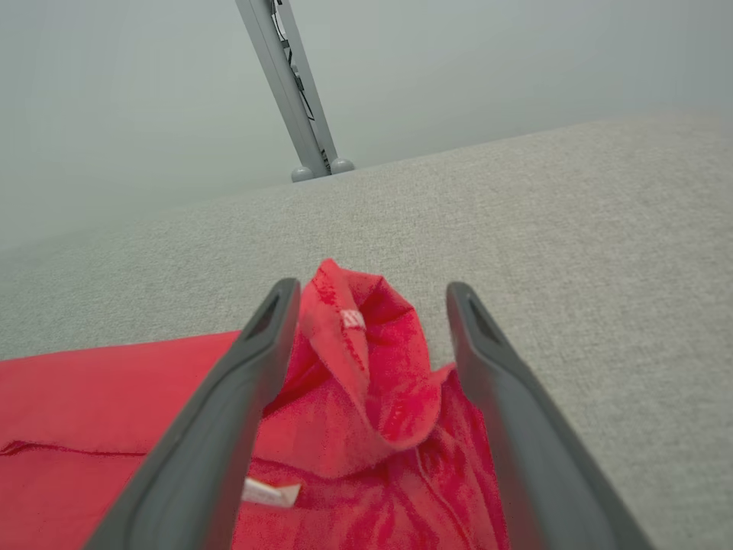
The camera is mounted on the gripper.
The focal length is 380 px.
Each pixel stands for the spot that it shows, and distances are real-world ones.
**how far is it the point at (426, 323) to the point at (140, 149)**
63.7 cm

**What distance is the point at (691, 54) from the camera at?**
46.6 cm

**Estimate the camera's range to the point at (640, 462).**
12.0 cm

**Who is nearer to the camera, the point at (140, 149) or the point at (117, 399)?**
the point at (117, 399)

